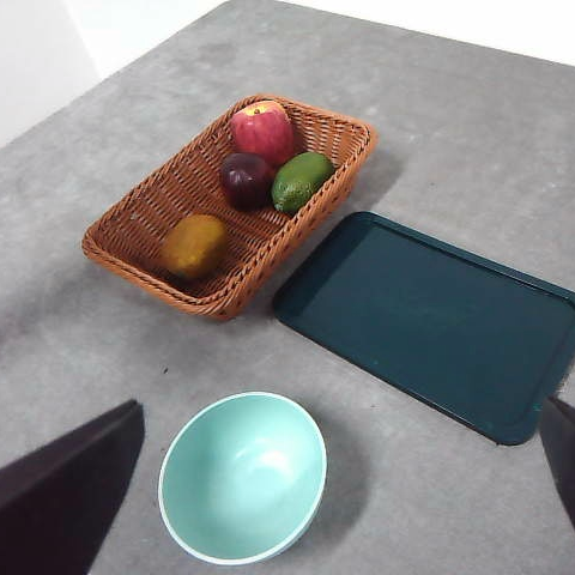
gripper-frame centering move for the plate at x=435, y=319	Right 0.086 meters and down 0.137 meters.
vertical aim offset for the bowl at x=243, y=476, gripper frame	Down 0.223 meters.
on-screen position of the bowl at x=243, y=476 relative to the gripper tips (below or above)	Below.
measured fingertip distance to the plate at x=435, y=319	0.384 meters.
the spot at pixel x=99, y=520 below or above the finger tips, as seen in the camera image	Below.
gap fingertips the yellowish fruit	0.436 meters.
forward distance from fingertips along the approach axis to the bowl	0.240 meters.
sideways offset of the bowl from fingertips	Left 0.077 meters.
